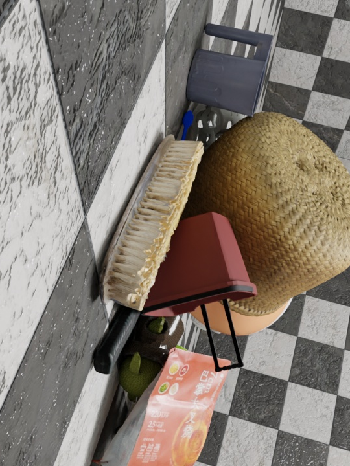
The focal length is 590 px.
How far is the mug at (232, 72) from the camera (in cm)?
89.2
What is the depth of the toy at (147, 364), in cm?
95.1
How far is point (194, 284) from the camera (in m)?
0.739
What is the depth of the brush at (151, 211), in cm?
72.2
